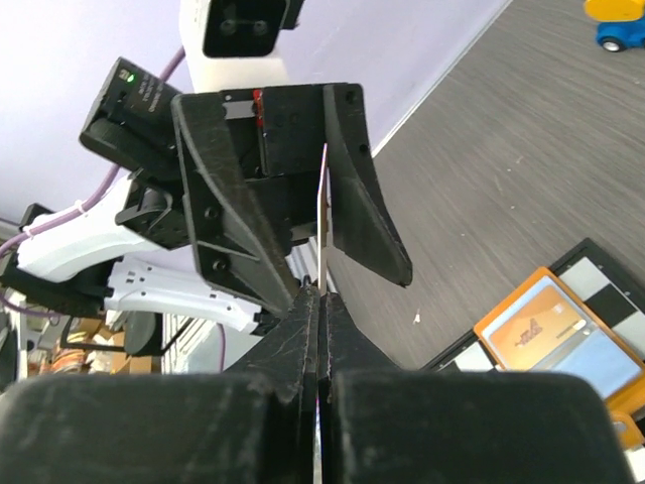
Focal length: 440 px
The camera is separated from the surface at [306, 69] by 28 inches.
In this image, the depth of the surface at [31, 114] is roughly 26 inches.
The camera sees the surface at [516, 92] at a depth of 24 inches.
The image puts the surface at [623, 219] at a depth of 17 inches.
